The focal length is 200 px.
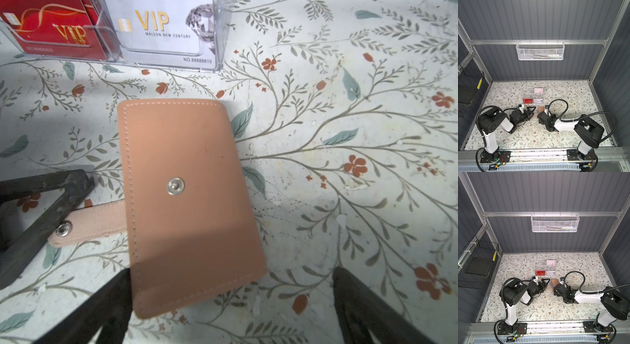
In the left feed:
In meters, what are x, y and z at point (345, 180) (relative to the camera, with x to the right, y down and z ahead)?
(0.083, 0.006, 0.139)

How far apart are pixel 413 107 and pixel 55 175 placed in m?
0.270

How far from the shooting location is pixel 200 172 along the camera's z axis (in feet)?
0.378

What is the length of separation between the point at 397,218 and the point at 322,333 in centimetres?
8.4

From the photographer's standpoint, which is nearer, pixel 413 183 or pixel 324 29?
pixel 413 183

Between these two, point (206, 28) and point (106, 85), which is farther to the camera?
point (106, 85)

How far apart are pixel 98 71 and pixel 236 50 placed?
130mm

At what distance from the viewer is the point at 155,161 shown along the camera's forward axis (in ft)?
0.360

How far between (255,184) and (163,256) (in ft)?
0.248

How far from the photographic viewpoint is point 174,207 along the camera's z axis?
0.342 ft

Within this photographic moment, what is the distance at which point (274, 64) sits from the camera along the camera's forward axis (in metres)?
0.173

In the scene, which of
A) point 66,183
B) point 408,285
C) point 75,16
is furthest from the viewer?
point 75,16

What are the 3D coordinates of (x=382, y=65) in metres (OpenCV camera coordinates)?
(0.130, -0.085, 0.163)

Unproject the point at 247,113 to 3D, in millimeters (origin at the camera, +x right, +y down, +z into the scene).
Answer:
(15, -45, 162)

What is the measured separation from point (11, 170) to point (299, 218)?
0.227 metres

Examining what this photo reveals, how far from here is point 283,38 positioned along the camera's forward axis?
181 mm

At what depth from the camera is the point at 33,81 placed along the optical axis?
19.1 cm

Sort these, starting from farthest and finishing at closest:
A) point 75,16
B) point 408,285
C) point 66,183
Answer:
point 75,16 > point 66,183 > point 408,285

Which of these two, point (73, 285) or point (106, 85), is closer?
point (73, 285)

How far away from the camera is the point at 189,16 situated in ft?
0.495

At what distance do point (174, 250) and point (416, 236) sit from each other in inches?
5.86

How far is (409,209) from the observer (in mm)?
130

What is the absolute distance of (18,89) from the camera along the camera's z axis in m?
0.190
